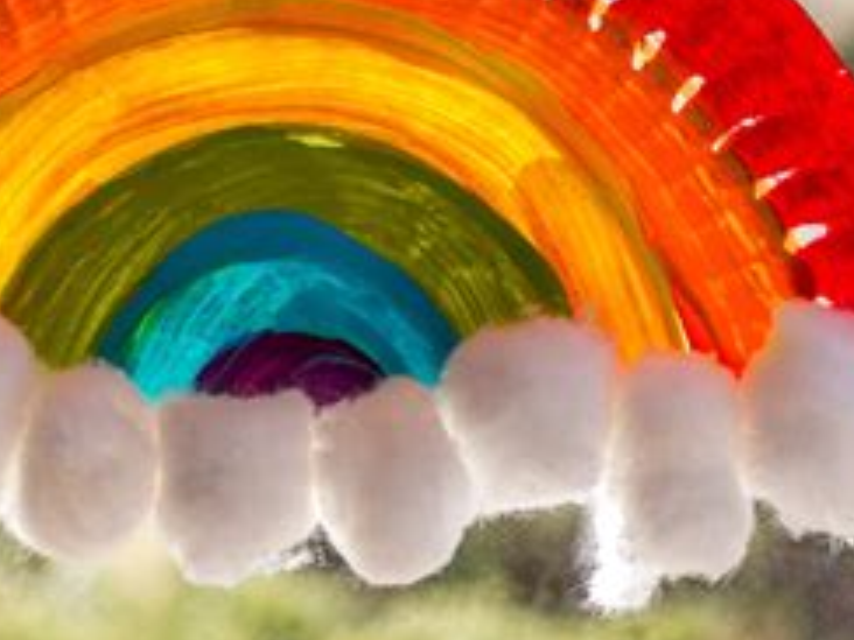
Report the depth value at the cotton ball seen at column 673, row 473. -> approx. 49.1 cm
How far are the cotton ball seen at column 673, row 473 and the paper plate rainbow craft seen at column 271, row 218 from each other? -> approx. 9.6 cm
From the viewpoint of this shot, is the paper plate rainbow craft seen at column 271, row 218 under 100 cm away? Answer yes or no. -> yes
